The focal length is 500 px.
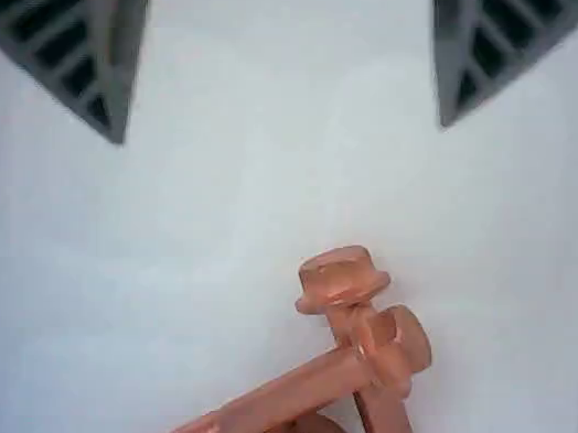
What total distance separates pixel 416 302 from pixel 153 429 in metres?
0.132

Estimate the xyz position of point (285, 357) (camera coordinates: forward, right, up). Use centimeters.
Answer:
(22.8, -0.2, -6.5)

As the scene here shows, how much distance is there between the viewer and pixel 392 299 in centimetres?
23.4

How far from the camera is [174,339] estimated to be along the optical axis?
230mm

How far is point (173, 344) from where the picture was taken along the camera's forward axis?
9.02 inches

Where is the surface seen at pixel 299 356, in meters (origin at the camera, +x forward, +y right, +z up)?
(0.228, 0.005, -0.064)

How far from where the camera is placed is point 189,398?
0.732 ft

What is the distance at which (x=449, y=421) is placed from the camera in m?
0.222

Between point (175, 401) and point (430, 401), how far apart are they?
0.373ft

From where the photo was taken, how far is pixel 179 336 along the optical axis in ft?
0.755

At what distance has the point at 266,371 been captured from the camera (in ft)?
0.743

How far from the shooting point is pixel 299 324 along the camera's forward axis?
23.2cm

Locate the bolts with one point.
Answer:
[352,337]
